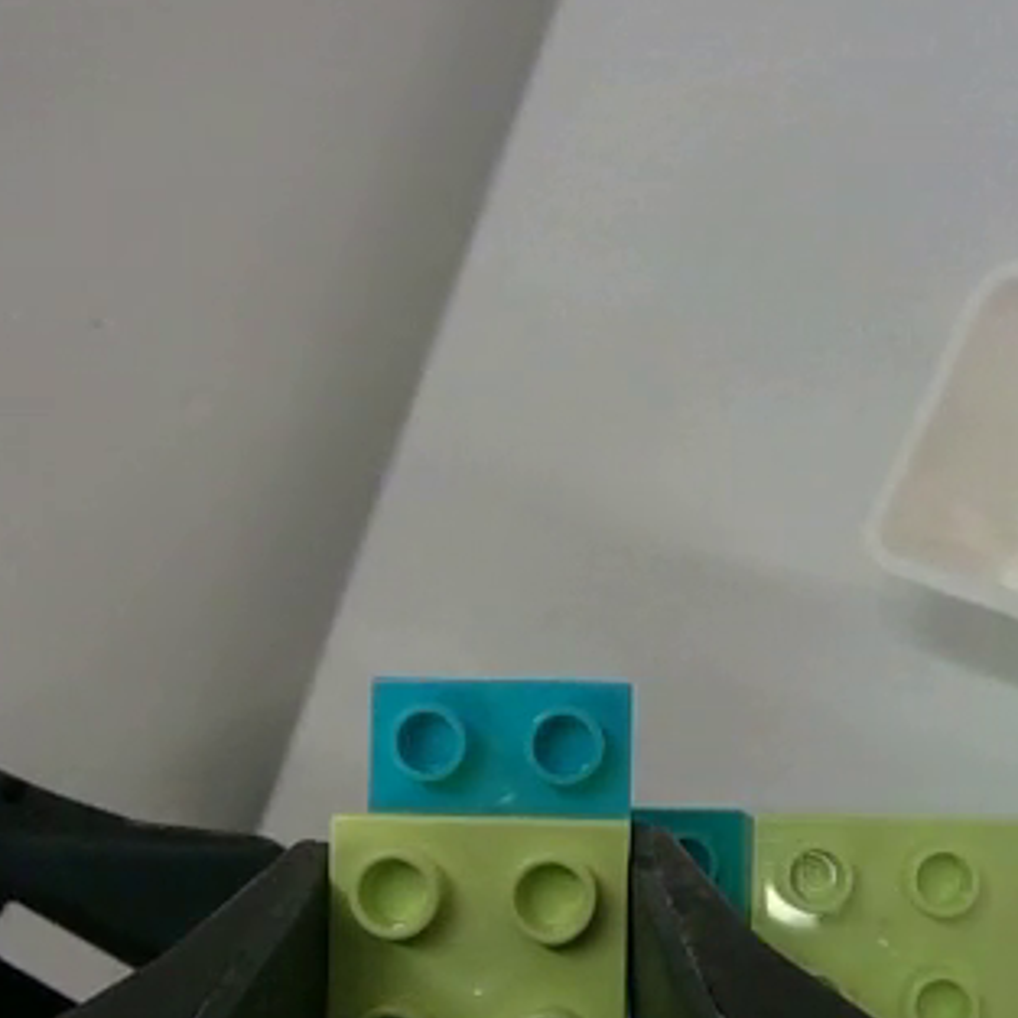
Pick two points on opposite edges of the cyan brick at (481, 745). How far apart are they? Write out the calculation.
Actual span ~ 3.2 cm
Endpoints: (372, 743), (633, 749)
Apparent span = sqrt((633 - 372)**2 + (749 - 743)**2) = 261 px
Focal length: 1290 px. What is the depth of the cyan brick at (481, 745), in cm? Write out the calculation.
Depth = focal length * actual span / apparent span = 1290 * 3.2 / 261 = 15.8 cm
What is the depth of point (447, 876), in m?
0.134
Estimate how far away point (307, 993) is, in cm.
11.8
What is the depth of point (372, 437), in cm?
83.0
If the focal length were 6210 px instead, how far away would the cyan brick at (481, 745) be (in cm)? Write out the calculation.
Depth = focal length * actual span / apparent span = 6210 * 3.2 / 261 = 76.1 cm
